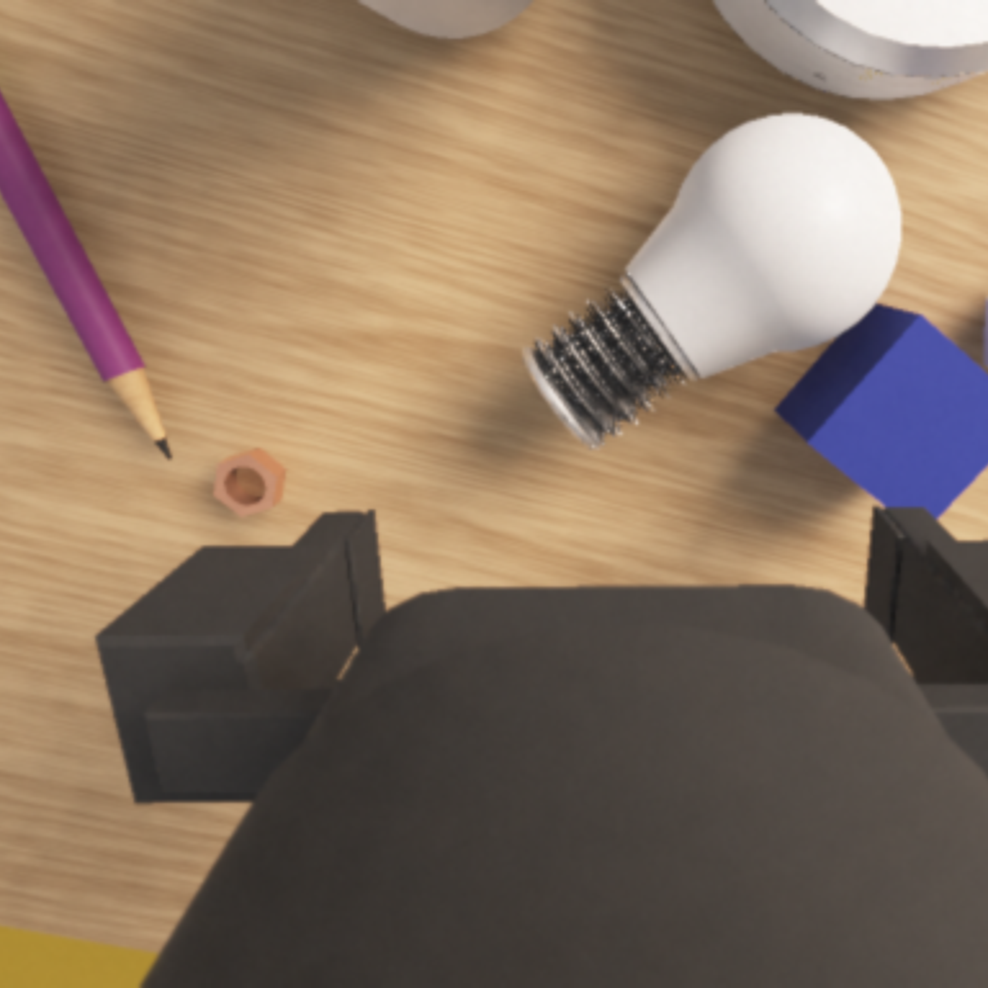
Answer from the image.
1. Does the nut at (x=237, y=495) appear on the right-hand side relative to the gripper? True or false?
false
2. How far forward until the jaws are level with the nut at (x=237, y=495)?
approximately 1.4 inches
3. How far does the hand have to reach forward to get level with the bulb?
approximately 0.3 inches
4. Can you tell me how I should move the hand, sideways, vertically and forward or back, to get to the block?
2.1 inches right, then 1.0 inches up, then 0.6 inches forward
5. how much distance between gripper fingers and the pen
approximately 5.1 inches
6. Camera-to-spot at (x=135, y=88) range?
approximately 6.7 inches
